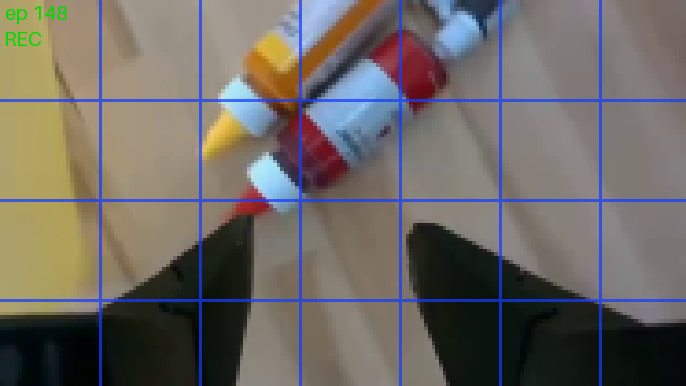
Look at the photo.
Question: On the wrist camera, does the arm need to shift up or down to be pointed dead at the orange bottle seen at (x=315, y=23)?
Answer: Up.

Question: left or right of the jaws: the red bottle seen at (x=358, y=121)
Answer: Right.

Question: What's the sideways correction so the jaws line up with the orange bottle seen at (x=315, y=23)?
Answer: Left: 0.004 m.

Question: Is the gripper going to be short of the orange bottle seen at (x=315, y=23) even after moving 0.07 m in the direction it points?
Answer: Yes.

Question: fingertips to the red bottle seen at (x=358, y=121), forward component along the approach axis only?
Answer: 0.073 m.

